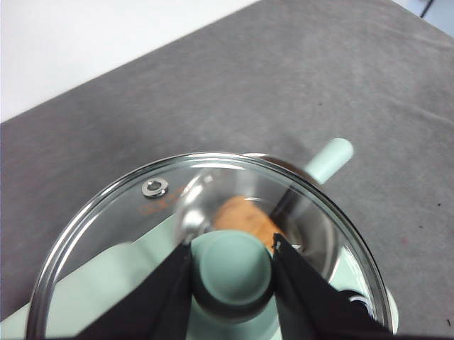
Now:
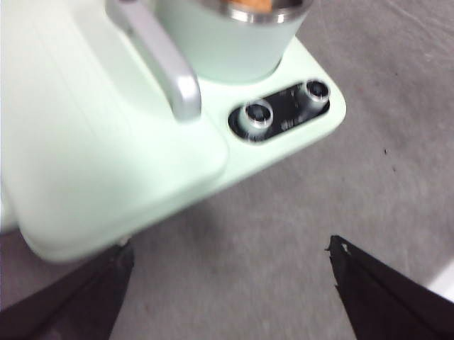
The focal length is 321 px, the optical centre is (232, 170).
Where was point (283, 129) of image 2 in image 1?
out of view
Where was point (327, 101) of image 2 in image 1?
hidden
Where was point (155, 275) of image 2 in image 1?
out of view
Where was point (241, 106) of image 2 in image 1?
out of view
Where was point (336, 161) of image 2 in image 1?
out of view
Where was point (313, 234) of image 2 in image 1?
out of view
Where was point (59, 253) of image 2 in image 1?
out of view
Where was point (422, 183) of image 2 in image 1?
out of view
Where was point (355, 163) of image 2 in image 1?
out of view
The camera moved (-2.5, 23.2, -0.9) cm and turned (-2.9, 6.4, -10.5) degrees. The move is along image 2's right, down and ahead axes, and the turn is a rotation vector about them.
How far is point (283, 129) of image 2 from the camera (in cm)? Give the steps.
In image 1: out of view, so can't triangulate
Depth ≈ 33.9 cm
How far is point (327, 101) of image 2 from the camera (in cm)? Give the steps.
In image 1: hidden, so can't triangulate
Depth ≈ 35.9 cm
